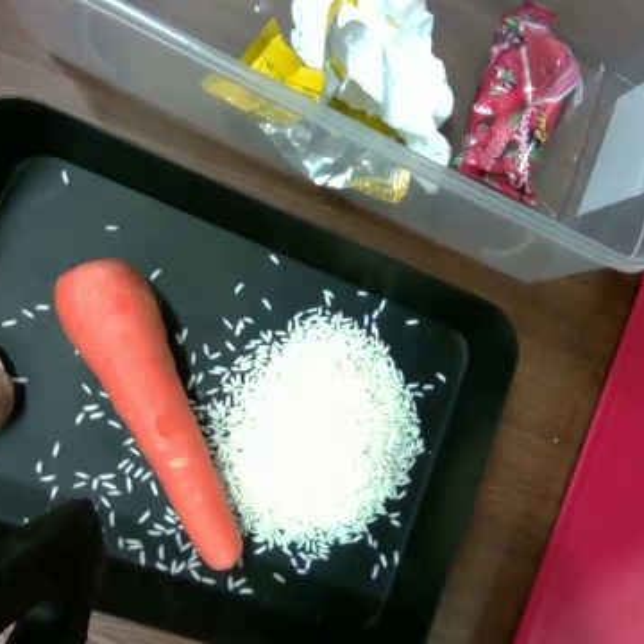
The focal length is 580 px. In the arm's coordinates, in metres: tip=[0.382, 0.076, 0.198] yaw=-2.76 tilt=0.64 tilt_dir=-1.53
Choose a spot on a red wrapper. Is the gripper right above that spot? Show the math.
Red wrapper: at (533, 68)
Going straight down, the gripper lands at: (286, 445)
Gap right in the image ≈ 0.125 m
Gap up in the image ≈ 0.206 m
Image right, in the arm's axes = (cos(yaw), sin(yaw)) = (cos(-2.76), sin(-2.76)) = (-0.928, -0.372)
Image up, in the arm's axes = (-sin(yaw), cos(yaw)) = (0.372, -0.928)
Move = gap right × image right + gap up × image up = 0.125 × (-0.928, -0.372) + 0.206 × (0.372, -0.928) = (-0.039, -0.238) m
Target = tip + move = (0.382, 0.076) + (-0.039, -0.238) = (0.343, -0.162) m
Length of the move = √((-0.039)² + (-0.238)²) = 0.241 m
Lined up (within 0.02 m)? 0.241 ≥ 0.02, so no
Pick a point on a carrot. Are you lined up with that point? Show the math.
Carrot: at (104, 296)
Going straight down, the gripper lands at: (286, 445)
Gap right in the image ≈ -0.082 m
Gap up in the image ≈ 0.064 m
Image right, in the arm's axes = (cos(yaw), sin(yaw)) = (cos(-2.76), sin(-2.76)) = (-0.928, -0.372)
Image up, in the arm's axes = (-sin(yaw), cos(yaw)) = (0.372, -0.928)
Move = gap right × image right + gap up × image up = -0.082 × (-0.928, -0.372) + 0.064 × (0.372, -0.928) = (0.100, -0.029) m
Target = tip + move = (0.382, 0.076) + (0.100, -0.029) = (0.482, 0.047) m
Length of the move = √(0.100² + (-0.029)²) = 0.104 m
Lined up (within 0.02 m)? 0.104 ≥ 0.02, so no
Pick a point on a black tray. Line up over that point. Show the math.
Black tray: at (36, 181)
Going straight down, the gripper lands at: (286, 445)
Gap right in the image ≈ -0.125 m
Gap up in the image ≈ 0.124 m
Image right, in the arm's axes = (cos(yaw), sin(yaw)) = (cos(-2.76), sin(-2.76)) = (-0.928, -0.372)
Image up, in the arm's axes = (-sin(yaw), cos(yaw)) = (0.372, -0.928)
Move = gap right × image right + gap up × image up = -0.125 × (-0.928, -0.372) + 0.124 × (0.372, -0.928) = (0.162, -0.069) m
Target = tip + move = (0.382, 0.076) + (0.162, -0.069) = (0.544, 0.007) m
Length of the move = √(0.162² + (-0.069)²) = 0.176 m
Lined up before the move (within 0.02 m)? 0.176 ≥ 0.02, so no
